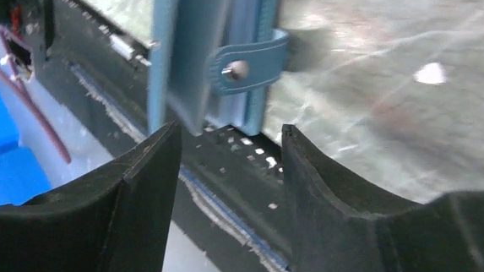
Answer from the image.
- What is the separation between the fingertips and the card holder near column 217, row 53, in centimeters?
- 3.1 cm
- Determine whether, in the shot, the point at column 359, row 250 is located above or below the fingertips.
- below
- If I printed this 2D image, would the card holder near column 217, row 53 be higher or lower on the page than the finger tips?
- higher
